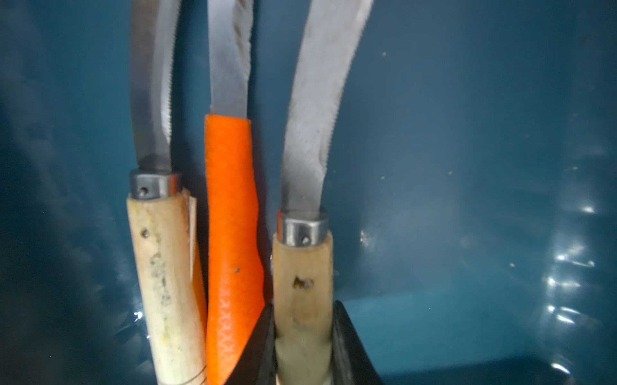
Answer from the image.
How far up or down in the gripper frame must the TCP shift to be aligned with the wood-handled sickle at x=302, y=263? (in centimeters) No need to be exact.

up by 4 centimetres

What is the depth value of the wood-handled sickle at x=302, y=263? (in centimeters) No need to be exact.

about 7 centimetres

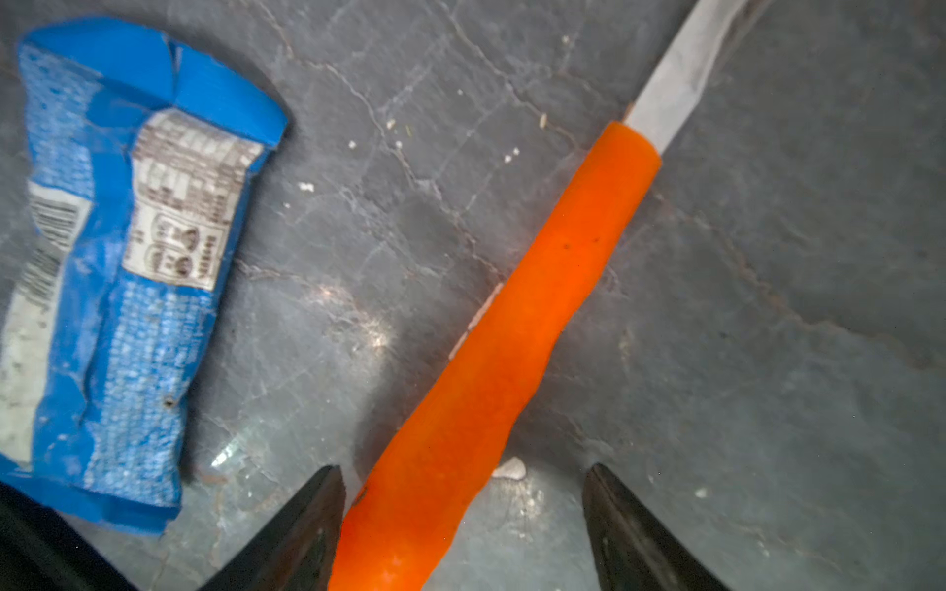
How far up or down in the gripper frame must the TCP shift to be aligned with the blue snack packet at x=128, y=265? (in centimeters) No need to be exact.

up by 6 centimetres

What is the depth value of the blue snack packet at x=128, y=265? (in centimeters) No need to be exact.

about 8 centimetres

